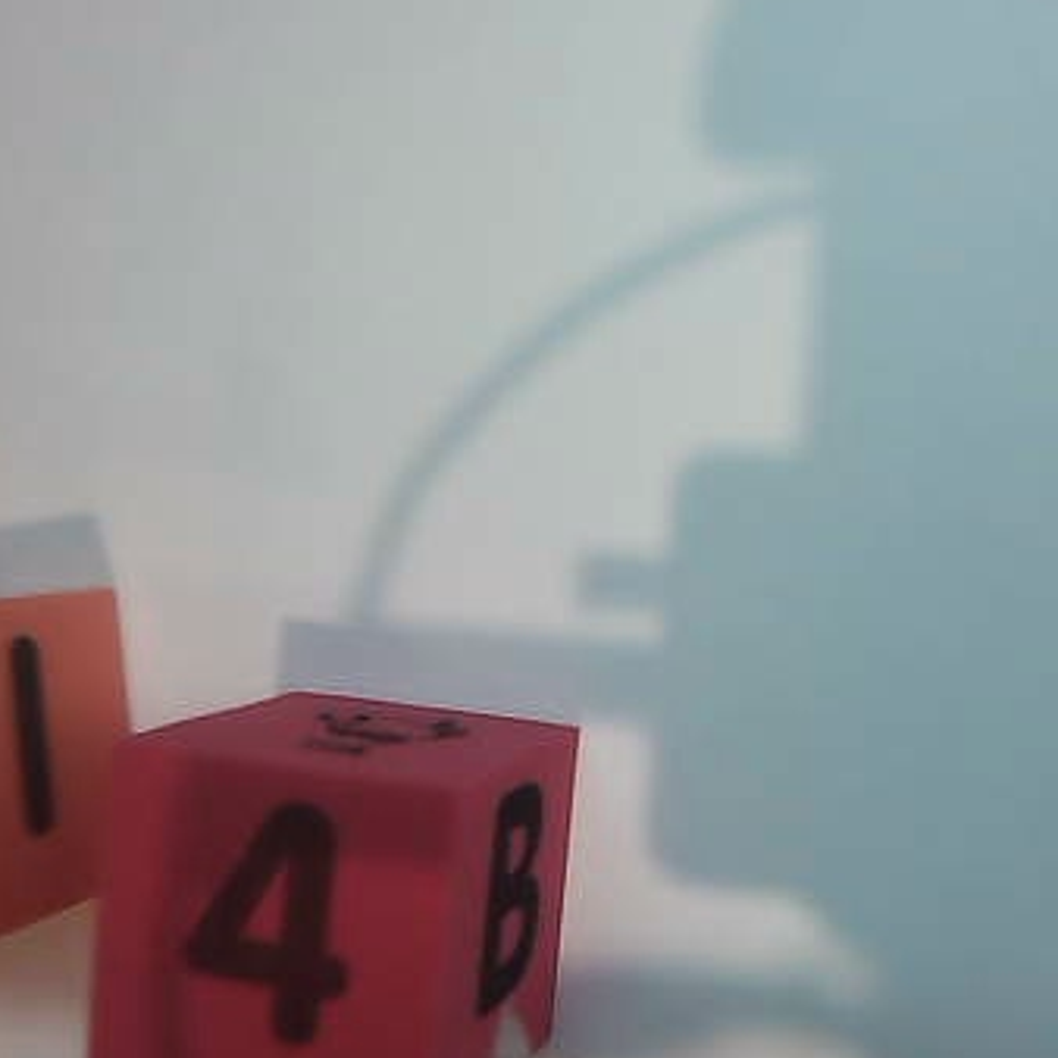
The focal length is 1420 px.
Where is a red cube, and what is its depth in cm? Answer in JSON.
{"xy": [330, 924], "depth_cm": 18.1}
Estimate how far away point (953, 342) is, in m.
0.211
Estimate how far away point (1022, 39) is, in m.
0.208
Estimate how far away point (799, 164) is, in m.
0.216
